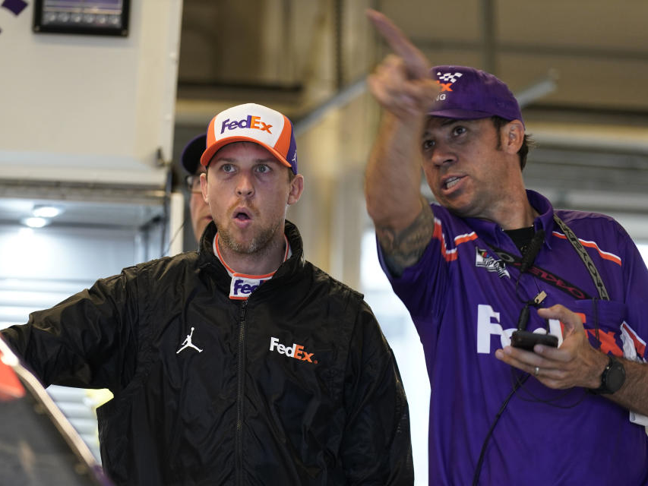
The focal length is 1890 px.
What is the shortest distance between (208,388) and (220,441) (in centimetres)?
18

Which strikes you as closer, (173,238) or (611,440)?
(611,440)

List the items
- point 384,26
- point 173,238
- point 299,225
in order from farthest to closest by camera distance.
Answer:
1. point 299,225
2. point 173,238
3. point 384,26

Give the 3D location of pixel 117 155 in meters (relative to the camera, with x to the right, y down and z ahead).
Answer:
(-0.80, -0.34, 7.36)

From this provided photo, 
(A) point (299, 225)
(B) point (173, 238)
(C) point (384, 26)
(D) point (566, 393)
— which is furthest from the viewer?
(A) point (299, 225)

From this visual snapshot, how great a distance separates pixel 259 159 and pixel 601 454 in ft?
4.17

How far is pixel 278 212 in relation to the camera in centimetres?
524

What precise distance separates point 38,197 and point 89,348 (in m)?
2.64

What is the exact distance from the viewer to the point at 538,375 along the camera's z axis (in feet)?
14.7

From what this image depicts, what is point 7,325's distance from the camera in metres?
7.82

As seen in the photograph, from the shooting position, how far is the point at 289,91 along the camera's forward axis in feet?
72.9

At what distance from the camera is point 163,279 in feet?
16.9

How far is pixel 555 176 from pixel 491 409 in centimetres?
1908

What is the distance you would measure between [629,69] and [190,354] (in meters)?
17.5

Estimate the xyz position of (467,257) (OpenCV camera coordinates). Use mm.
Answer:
(384, 40, 5063)

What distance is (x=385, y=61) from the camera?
430 centimetres

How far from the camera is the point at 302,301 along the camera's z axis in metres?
5.17

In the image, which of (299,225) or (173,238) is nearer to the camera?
(173,238)

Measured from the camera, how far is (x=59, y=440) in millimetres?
3072

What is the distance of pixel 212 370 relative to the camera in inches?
191

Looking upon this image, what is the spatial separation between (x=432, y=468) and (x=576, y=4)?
1700cm

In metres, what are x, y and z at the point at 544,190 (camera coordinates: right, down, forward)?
(2.78, -0.67, 23.91)

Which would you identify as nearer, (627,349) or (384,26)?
(384,26)
